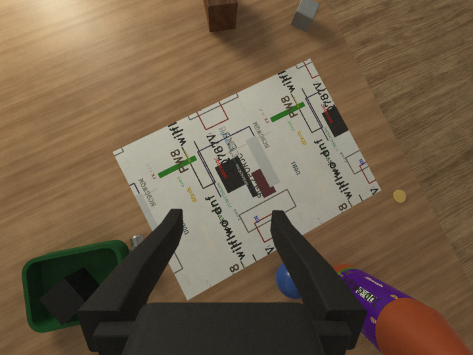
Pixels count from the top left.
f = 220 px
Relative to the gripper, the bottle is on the right.
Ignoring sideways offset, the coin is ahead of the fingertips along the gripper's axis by 0.13 meters.
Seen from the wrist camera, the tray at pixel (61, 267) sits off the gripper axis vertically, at 0.11 meters down.
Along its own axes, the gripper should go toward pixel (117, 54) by 0.15 meters left and 0.13 meters up.
